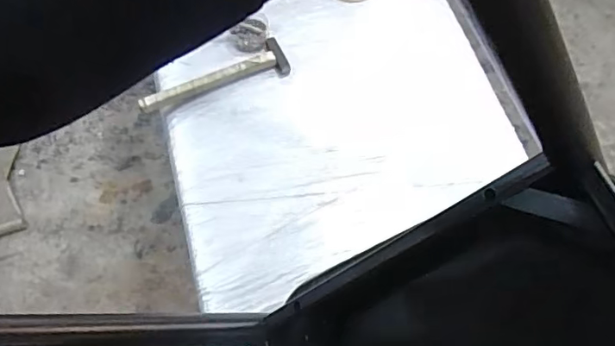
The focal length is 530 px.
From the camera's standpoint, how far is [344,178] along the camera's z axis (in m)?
0.762

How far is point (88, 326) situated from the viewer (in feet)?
1.482

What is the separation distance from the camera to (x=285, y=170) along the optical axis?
0.766 metres

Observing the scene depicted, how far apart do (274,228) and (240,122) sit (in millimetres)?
185

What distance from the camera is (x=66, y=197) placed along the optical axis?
1504 mm

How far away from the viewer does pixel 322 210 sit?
29.16 inches

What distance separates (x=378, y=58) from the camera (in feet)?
2.887

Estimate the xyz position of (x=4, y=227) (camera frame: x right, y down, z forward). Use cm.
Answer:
(-81.6, 14.8, 145.0)

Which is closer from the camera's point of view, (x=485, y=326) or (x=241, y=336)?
(x=485, y=326)

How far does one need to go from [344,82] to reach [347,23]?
12.5 centimetres

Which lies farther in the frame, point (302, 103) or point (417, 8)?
point (417, 8)

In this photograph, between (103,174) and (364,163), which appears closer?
(364,163)

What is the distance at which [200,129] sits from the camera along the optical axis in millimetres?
804

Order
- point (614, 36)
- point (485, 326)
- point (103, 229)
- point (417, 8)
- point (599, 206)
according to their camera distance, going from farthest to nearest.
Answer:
point (614, 36) → point (103, 229) → point (417, 8) → point (485, 326) → point (599, 206)

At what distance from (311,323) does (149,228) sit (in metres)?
0.994

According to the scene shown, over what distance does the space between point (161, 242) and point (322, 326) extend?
97.0 cm

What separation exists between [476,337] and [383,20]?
0.591m

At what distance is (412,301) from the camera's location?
1.738 ft

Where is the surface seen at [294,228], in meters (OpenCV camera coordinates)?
(-0.018, 0.076, 0.723)

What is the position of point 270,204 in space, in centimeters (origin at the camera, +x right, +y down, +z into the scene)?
(-5.2, 4.5, 74.4)

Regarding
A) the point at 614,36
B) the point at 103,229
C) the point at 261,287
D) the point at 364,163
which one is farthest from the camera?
the point at 614,36

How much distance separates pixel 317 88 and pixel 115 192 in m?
0.883

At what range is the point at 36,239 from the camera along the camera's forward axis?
1449 mm
